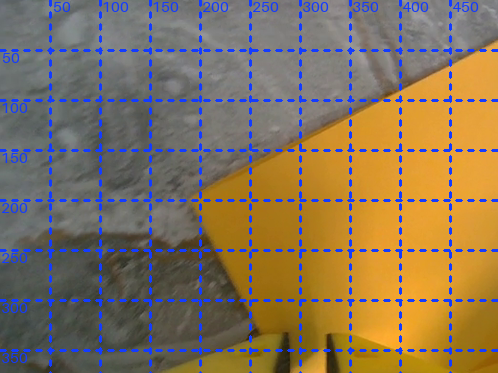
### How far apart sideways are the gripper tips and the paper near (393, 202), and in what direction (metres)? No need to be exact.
It's 0.02 m right.

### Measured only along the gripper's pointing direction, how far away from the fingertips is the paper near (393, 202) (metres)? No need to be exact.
About 0.02 m.

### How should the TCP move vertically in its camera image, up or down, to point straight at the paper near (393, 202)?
Up, toward the paper near (393, 202).

